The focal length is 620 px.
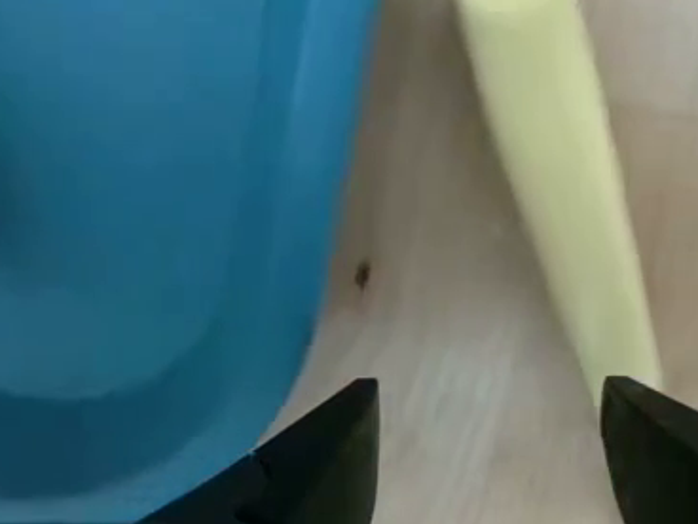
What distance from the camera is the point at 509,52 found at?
3.99 inches

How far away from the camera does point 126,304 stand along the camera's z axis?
0.447 ft

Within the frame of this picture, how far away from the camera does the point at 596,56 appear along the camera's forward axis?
0.108m

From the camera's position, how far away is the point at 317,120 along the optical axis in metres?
0.100

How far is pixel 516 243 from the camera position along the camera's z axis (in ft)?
0.391

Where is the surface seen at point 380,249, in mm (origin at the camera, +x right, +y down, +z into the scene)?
(7, -2, 125)

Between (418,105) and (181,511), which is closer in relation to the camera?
(181,511)

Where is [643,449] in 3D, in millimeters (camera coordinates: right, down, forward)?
(42, 27, 81)

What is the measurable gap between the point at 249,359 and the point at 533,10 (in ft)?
0.253

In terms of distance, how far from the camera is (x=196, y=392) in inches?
5.03

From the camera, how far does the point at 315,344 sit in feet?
0.437

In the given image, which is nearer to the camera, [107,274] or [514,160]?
[514,160]

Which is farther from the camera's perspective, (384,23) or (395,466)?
(395,466)

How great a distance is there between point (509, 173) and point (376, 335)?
0.143ft

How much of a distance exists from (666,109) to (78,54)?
111 mm

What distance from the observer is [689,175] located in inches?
4.32

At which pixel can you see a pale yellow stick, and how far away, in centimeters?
[551, 179], 10.7 centimeters

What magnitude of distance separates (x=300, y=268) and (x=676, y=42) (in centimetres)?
7.8
